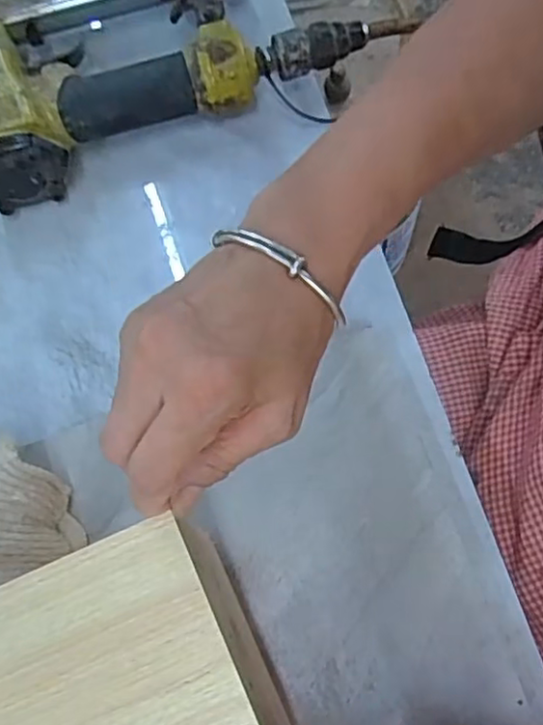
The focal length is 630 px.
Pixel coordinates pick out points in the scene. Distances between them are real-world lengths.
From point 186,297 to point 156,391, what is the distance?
1.39 inches

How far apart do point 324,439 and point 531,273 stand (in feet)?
0.604

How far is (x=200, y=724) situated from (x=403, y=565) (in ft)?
0.445

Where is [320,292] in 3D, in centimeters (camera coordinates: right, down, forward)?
(2.0, -2.2, 24.3)

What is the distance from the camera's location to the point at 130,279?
40.3 cm

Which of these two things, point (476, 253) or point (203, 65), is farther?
point (476, 253)

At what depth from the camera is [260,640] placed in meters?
0.303

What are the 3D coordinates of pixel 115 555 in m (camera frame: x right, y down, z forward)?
(-0.061, 0.080, 0.246)

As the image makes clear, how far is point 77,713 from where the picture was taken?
22.3cm

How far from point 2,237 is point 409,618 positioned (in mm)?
330

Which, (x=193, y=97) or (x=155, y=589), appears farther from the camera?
(x=193, y=97)

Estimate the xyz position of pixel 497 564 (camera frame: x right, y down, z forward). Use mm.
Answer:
(121, 110, 310)

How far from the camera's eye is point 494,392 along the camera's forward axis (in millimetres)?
374

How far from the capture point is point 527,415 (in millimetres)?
347

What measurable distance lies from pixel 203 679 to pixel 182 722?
1.7 centimetres

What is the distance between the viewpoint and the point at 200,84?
411 millimetres

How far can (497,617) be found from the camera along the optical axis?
11.70 inches

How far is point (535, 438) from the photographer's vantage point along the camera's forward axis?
33.7 centimetres

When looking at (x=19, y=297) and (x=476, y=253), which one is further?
(x=476, y=253)

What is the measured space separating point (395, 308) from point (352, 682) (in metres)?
0.210

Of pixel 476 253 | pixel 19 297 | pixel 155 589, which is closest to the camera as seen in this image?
pixel 155 589

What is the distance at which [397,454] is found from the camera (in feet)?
1.091

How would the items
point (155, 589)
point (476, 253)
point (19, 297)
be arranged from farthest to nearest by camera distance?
point (476, 253), point (19, 297), point (155, 589)
